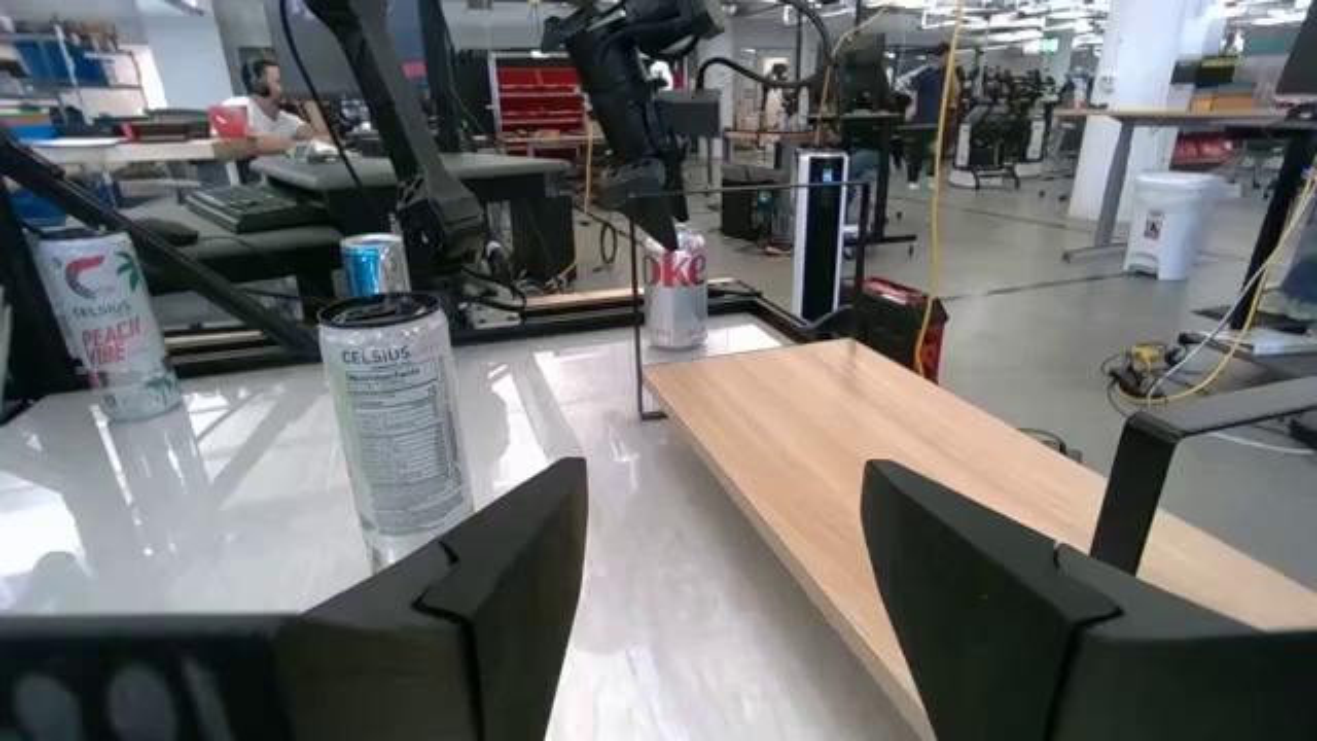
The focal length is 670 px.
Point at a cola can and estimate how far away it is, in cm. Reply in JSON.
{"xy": [673, 266], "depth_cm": 63.3}
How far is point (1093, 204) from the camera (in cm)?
472.0
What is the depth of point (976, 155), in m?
5.273
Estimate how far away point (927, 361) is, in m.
2.451
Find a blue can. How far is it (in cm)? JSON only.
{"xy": [373, 250], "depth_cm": 56.9}
